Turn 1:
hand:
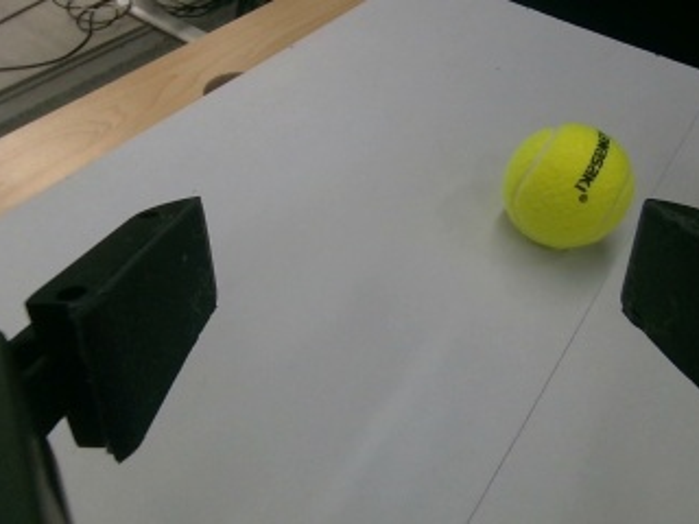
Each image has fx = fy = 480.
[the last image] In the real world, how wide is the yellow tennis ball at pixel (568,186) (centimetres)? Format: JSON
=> {"result_cm": 6.3}
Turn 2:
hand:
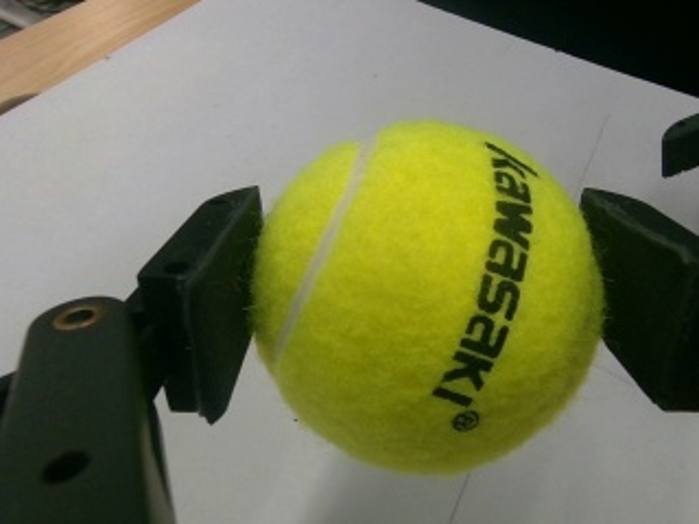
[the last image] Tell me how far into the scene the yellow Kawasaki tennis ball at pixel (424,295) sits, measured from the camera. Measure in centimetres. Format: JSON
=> {"result_cm": 7.5}
